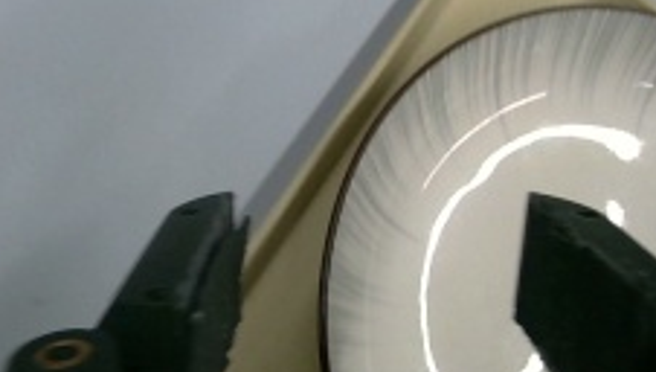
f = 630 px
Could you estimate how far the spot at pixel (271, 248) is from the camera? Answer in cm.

16.9 cm

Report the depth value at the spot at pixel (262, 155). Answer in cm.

18.4 cm

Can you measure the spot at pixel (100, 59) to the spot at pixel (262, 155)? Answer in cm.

5.5 cm

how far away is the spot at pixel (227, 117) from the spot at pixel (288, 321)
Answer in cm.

6.2 cm

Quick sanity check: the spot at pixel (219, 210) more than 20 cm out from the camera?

no

